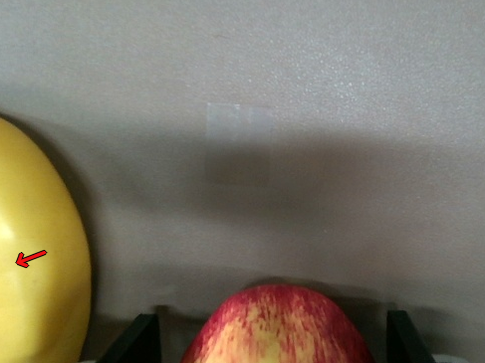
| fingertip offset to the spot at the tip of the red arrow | Left: 7.5 cm, up: 4.0 cm and back: 4.5 cm. |
